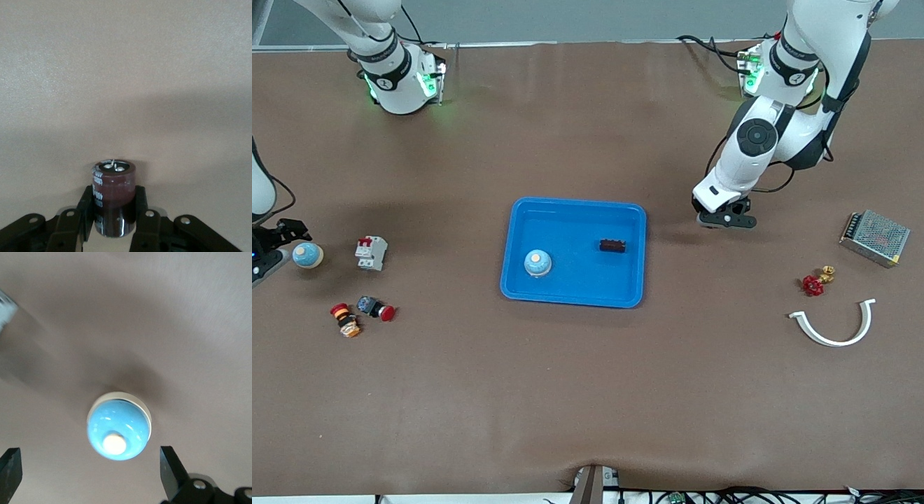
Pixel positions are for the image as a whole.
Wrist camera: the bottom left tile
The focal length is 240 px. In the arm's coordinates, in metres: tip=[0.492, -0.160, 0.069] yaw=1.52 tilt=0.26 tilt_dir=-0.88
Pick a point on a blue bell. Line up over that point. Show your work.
Blue bell: pixel (118, 428)
Going straight down, the gripper lands at: (103, 417)
Error right in the image ≈ 0.014 m
Error up in the image ≈ -0.007 m
Image right, in the arm's axes = (cos(yaw), sin(yaw)) = (cos(1.52), sin(1.52)) = (0.051, 0.999)
Image up, in the arm's axes = (-sin(yaw), cos(yaw)) = (-0.999, 0.051)
Move = error right × image right + error up × image up = 0.014 × (0.051, 0.999) + (-0.007) × (-0.999, 0.051) = (0.008, 0.014) m
Target = tip + move = (0.492, -0.160) + (0.008, 0.014) = (0.500, -0.146) m
Distance to move = √(0.008² + 0.014²) = 0.016 m
Lined up to begin with (within 0.02 m)? 0.016 < 0.02, so yes
